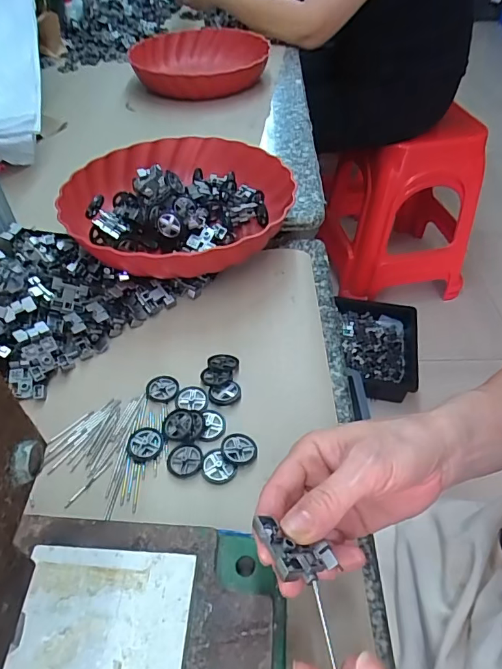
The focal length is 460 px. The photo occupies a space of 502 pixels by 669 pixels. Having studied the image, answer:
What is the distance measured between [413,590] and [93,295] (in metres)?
0.411

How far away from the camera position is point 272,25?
35.09 inches

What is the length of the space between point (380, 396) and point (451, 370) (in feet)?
0.740

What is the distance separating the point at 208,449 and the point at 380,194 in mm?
1041

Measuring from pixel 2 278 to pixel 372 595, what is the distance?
1.218 ft

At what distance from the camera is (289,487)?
0.832 feet

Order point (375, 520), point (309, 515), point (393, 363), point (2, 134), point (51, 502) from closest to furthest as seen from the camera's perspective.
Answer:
point (309, 515)
point (375, 520)
point (51, 502)
point (2, 134)
point (393, 363)

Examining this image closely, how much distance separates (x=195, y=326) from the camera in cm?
45.9

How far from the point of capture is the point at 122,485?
33.4 centimetres

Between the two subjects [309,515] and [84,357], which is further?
[84,357]

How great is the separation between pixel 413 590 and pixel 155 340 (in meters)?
0.339

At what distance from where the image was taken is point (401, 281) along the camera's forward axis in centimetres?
138.6

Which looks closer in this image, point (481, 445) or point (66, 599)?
point (66, 599)

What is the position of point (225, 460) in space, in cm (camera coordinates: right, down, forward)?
(-1.9, 9.6, 34.5)

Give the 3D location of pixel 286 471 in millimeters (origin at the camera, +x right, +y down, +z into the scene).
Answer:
(20, 78, 260)

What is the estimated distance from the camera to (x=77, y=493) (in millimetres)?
331

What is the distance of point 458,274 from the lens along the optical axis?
4.564 feet

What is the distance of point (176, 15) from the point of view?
1082 millimetres

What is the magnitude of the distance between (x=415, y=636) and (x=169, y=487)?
0.897 ft

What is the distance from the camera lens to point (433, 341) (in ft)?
5.590

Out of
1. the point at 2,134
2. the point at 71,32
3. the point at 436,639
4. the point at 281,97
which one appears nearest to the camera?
the point at 436,639

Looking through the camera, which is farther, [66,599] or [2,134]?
[2,134]

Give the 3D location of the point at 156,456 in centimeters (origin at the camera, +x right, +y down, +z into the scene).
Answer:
(-7.3, 9.5, 35.1)
